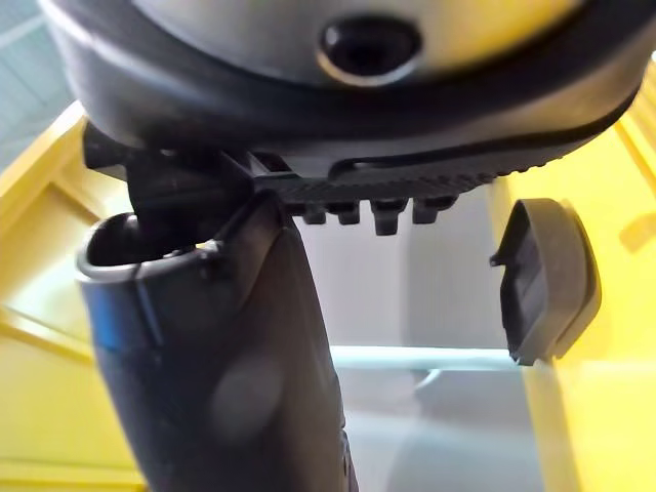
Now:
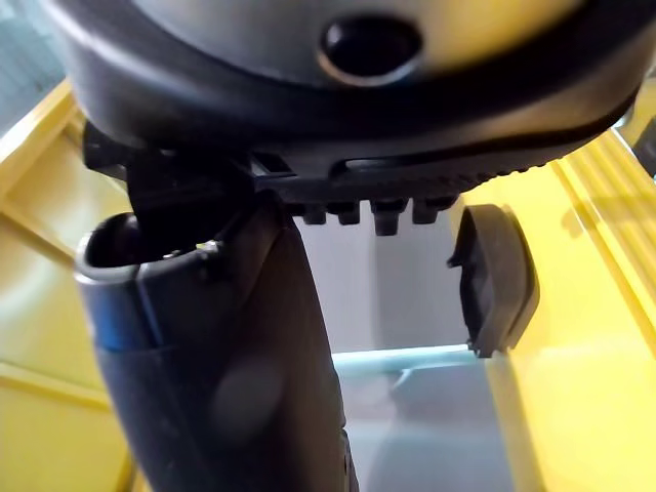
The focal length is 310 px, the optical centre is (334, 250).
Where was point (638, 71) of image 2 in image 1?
on the gripper
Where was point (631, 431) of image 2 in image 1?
out of view
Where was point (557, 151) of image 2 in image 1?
on the gripper
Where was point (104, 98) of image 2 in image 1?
on the gripper
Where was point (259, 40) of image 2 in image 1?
on the gripper
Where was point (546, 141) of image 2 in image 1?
on the gripper
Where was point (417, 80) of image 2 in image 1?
on the gripper
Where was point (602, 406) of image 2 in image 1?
out of view
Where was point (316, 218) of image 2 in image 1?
on the gripper
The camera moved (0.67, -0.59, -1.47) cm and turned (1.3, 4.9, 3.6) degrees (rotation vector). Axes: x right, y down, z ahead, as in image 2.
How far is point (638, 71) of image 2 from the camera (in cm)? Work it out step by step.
In image 1: it moves with the camera, so can't triangulate
Depth by eye ≈ 5.5 cm
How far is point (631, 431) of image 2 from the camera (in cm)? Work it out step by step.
In image 1: out of view, so can't triangulate
Depth by eye ≈ 15.1 cm
